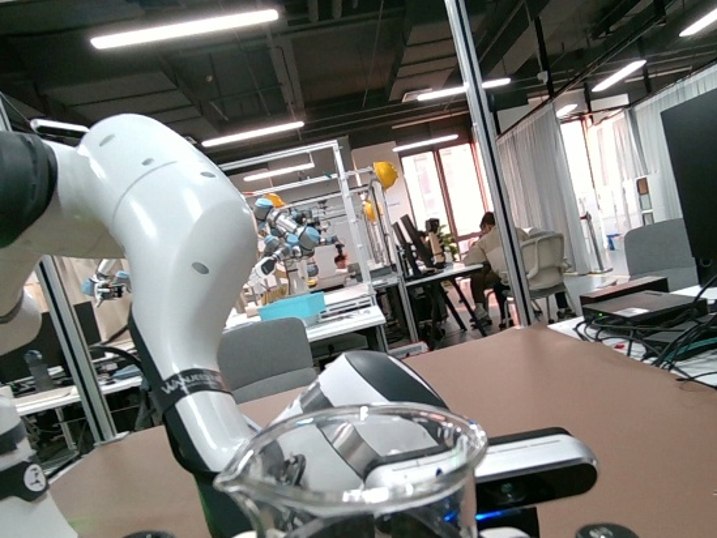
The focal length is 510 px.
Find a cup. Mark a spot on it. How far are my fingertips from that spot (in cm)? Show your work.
Where the fingertips would meet: at (387, 499), depth ≈ 16.4 cm
Cup: at (355, 495), depth ≈ 9.7 cm
Ahead = object depth − fingertip depth = 9.7 − 16.4 = -6.7 cm
Right of the fingertips ≈ -0.2 cm
Down from the fingertips ≈ -2.5 cm
Distance = √(ahead² + right² + down²) = √((-6.7)² + (-0.2)² + (-2.5)²) = 7.2 cm
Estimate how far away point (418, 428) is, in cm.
13.7
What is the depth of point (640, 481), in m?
0.552
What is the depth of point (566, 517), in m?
0.517
